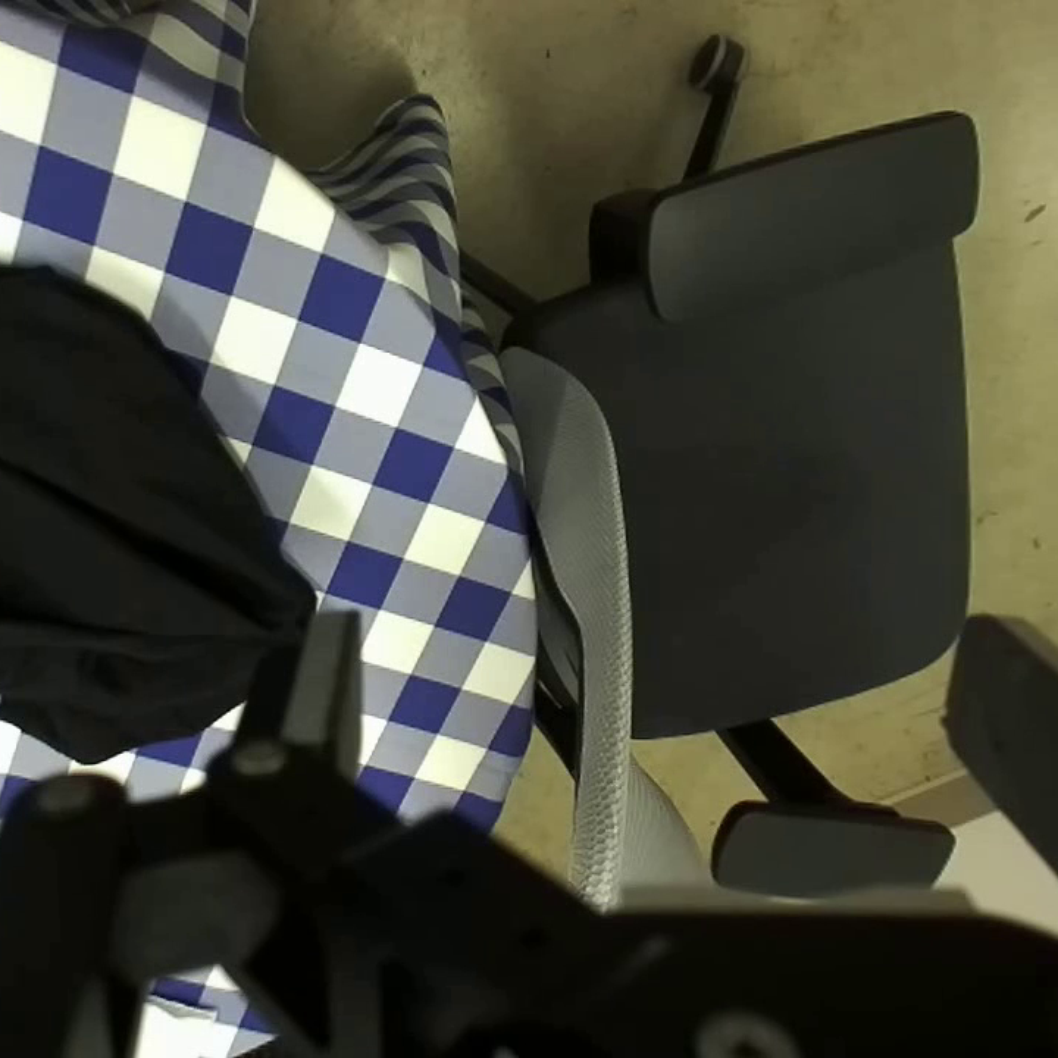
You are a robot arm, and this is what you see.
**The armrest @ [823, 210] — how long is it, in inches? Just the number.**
10.8

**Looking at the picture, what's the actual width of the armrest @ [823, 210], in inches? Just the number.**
4.1

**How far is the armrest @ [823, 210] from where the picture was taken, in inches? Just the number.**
32.4

